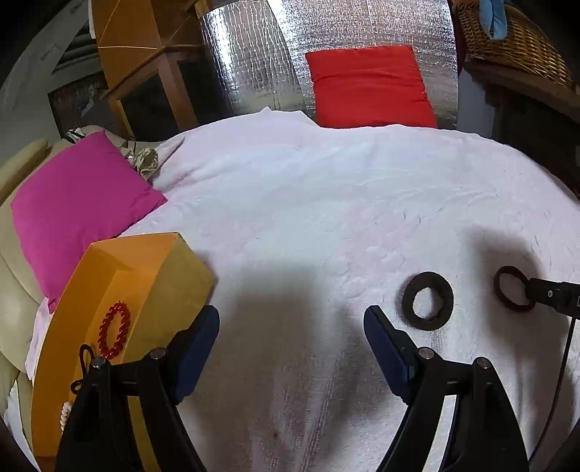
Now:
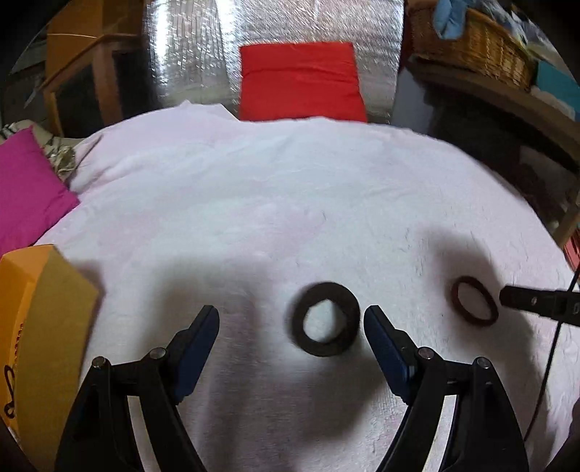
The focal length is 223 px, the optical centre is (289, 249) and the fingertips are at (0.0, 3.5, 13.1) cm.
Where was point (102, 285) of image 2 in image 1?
[215, 273]
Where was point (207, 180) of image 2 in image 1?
[306, 182]
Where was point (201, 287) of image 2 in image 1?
[320, 275]
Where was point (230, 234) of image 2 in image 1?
[340, 231]
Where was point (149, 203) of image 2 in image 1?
[252, 201]
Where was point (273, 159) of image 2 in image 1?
[365, 165]
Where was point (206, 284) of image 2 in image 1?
[322, 273]
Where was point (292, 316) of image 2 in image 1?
[401, 299]
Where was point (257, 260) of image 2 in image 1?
[368, 254]
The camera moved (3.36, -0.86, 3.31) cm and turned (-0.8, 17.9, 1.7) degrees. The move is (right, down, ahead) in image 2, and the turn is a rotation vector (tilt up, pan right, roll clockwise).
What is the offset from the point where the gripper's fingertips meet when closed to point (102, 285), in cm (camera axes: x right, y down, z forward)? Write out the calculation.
In image 1: (215, 273)
Lens distortion: too large to triangulate
Estimated depth: about 15.3 cm
Right of the camera: about -17.7 cm
Down from the camera: about 3.5 cm
From the fingertips = (right, down, depth) - fingertips = (-17.7, 3.5, 15.3) - (0.0, 3.5, 13.1) = (-17.7, 0.0, 2.2) cm
Between the fingers? no
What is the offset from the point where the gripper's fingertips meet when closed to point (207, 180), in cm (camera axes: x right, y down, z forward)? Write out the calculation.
In image 1: (306, 182)
Lens distortion: too large to triangulate
Estimated depth: about 26.5 cm
Right of the camera: about -10.7 cm
Down from the camera: about -8.9 cm
From the fingertips = (right, down, depth) - fingertips = (-10.7, -8.9, 26.5) - (0.0, 3.5, 13.1) = (-10.7, -12.4, 13.4) cm
Between the fingers? no
